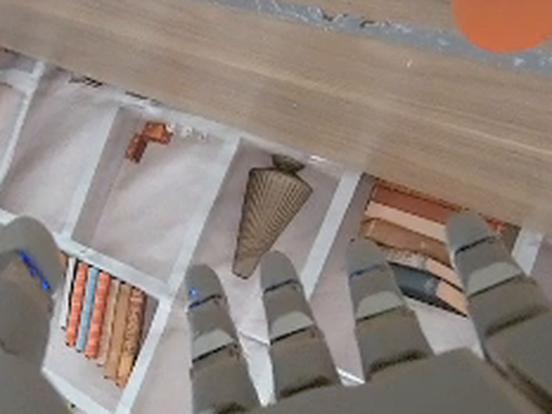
- Is distance camera to the spot at pixel (342, 112) smaller than 0.6 m? True or false?
- true
- Is distance camera to the spot at pixel (93, 403) smaller than 1 m? True or false?
- true
- Is distance camera to the spot at pixel (306, 27) smaller than 0.2 m? True or false?
- false
- Is distance camera to the spot at pixel (283, 159) smaller than 1 m? True or false?
- true
